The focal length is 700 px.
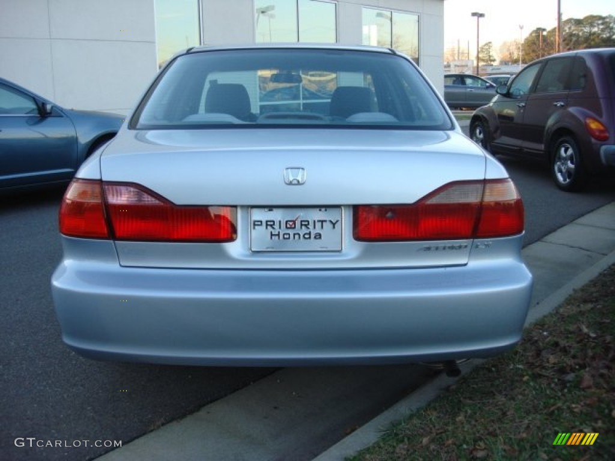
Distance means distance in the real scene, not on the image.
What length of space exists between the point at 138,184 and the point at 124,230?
0.62ft

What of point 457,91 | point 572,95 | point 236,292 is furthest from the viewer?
point 457,91

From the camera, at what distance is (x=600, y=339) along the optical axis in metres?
3.42

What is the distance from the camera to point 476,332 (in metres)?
2.68

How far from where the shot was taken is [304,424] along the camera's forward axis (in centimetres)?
314

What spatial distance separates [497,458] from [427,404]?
63 cm

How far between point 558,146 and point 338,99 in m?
5.82

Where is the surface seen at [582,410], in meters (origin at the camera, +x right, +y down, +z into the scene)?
(1.08, 0.71, 2.74)

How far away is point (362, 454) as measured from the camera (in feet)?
9.00

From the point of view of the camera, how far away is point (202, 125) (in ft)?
10.7

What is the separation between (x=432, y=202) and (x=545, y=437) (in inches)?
38.4

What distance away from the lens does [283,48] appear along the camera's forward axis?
13.0 ft

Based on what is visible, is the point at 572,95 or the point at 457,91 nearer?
the point at 572,95

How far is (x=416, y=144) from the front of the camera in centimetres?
288

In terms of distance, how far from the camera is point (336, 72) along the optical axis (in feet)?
12.6

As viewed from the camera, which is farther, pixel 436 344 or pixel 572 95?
pixel 572 95

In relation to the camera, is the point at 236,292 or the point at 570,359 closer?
the point at 236,292

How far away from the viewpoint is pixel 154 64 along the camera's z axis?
14.0m

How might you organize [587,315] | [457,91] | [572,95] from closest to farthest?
[587,315] < [572,95] < [457,91]

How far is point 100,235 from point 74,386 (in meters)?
1.10

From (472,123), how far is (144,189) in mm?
9676

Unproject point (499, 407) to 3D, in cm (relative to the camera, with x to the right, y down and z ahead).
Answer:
(81, 75, 294)

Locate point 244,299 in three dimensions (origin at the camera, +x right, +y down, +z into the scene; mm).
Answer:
(-229, 251, 2551)
